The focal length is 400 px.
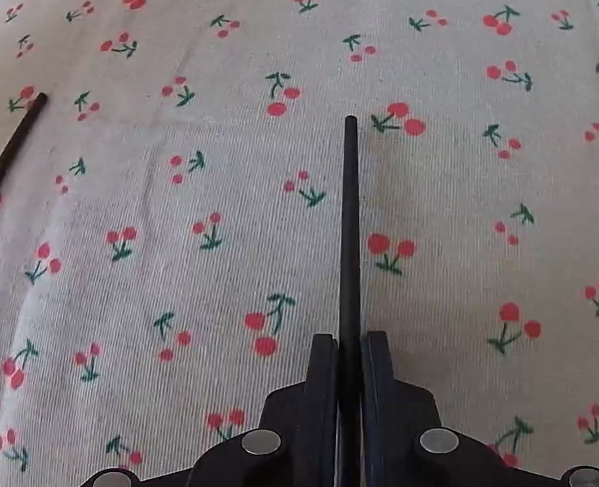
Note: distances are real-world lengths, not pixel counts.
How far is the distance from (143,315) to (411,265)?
0.265ft

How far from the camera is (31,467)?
124 millimetres

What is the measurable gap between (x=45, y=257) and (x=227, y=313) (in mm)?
68

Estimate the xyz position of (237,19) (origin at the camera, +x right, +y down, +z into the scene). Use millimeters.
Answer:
(-26, -86, 170)

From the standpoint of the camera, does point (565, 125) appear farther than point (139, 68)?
No

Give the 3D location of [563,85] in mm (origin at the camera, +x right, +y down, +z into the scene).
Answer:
(96, -58, 149)

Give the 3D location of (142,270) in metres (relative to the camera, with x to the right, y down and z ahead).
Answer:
(-0.049, 0.008, 0.142)

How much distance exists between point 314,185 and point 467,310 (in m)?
0.059

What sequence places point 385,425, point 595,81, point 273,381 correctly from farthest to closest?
point 595,81, point 273,381, point 385,425

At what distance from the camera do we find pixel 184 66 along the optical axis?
16.5 cm

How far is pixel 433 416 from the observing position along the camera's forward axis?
0.087 metres

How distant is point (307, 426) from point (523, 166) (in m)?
0.107

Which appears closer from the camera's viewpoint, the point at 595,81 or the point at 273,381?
the point at 273,381

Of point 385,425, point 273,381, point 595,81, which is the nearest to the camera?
point 385,425

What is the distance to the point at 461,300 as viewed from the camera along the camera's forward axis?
0.130 metres

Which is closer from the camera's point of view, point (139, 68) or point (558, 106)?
point (558, 106)

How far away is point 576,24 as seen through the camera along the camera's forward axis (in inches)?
6.19

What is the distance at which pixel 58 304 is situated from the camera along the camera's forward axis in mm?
141

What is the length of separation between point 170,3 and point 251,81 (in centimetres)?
6.0

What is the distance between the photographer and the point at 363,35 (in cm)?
16.2

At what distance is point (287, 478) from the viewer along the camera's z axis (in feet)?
0.246

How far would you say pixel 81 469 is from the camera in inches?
4.85
